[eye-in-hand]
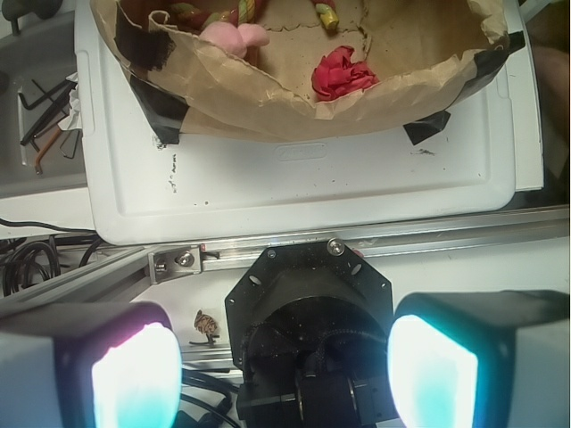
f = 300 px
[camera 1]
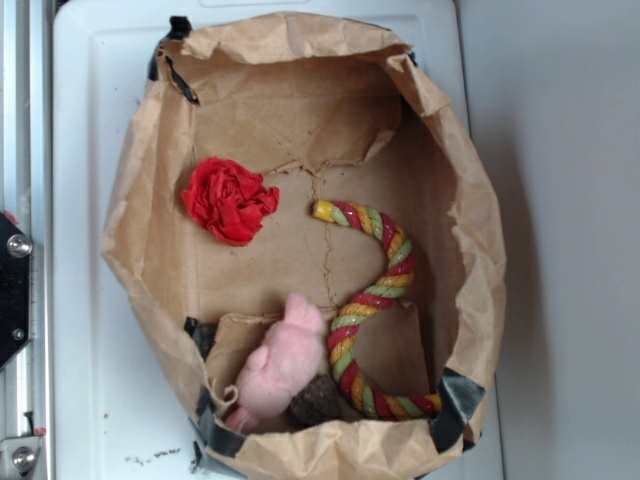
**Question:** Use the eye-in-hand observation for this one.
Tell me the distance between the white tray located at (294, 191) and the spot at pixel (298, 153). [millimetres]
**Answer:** roughly 34 millimeters

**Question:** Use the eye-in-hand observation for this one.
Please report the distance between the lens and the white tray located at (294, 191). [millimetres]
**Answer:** roughly 266 millimeters

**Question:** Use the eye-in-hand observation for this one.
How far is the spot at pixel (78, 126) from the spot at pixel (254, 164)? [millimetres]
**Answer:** roughly 170 millimeters

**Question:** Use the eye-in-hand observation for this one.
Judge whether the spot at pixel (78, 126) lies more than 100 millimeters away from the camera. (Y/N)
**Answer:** Y

